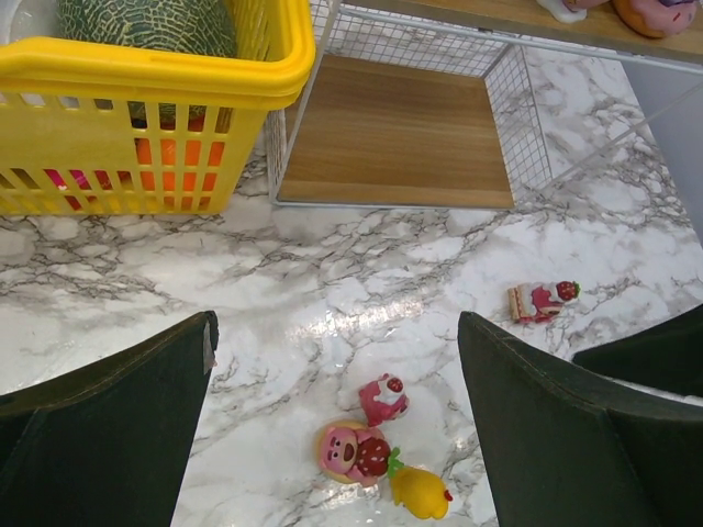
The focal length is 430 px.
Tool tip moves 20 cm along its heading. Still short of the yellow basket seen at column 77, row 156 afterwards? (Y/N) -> N.
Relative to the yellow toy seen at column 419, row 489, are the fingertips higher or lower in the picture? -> Higher.
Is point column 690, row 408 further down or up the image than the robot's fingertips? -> Down.
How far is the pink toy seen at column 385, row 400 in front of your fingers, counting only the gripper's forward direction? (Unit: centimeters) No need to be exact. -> 7 cm.
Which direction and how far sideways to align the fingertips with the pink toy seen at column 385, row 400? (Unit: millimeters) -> Right 32 mm.
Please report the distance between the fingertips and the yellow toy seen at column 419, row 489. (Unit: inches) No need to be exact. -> 11 in.
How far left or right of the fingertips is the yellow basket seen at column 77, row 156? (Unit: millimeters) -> Left 170 mm.
